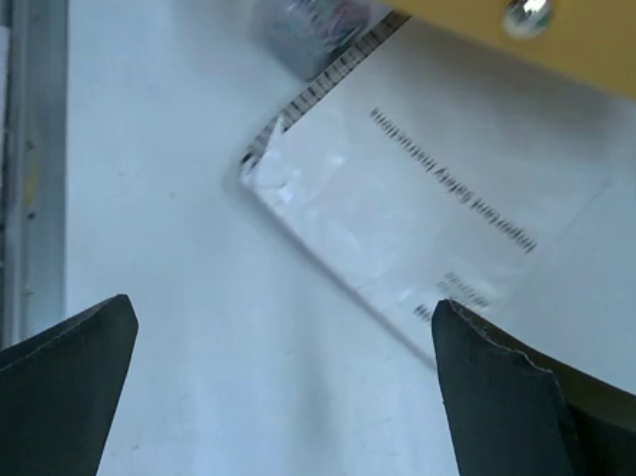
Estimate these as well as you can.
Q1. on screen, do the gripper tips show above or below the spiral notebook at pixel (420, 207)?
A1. Below.

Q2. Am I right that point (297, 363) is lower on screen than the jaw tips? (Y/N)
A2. Y.

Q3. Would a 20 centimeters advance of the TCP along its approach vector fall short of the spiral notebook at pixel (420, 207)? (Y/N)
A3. N.

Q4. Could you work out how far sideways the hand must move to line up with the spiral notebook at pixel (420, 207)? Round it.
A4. Right 8 centimeters.

